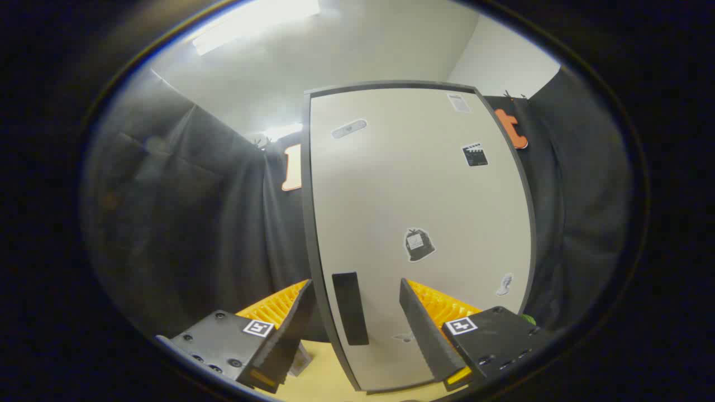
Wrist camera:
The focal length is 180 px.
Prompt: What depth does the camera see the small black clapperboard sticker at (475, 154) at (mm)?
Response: It's about 236 mm away.

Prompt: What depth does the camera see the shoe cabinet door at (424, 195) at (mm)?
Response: It's about 231 mm away.

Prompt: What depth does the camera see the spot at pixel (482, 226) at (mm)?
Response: It's about 215 mm away.

